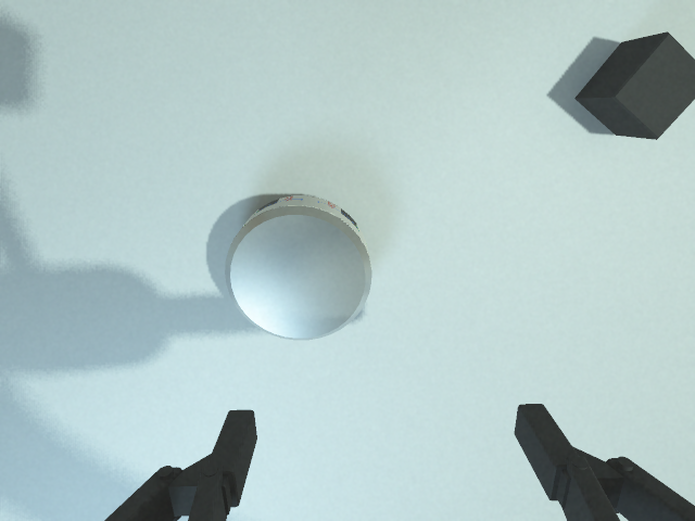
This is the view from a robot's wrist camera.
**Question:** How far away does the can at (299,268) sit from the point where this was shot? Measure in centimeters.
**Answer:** 22.9

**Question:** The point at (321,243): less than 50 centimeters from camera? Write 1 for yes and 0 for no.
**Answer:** 1

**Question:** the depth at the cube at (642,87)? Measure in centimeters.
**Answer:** 19.8

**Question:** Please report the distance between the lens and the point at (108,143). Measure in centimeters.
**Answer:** 23.6

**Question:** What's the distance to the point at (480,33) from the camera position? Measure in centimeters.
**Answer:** 21.9

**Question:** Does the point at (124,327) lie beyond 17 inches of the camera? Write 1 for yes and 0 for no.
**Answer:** 0

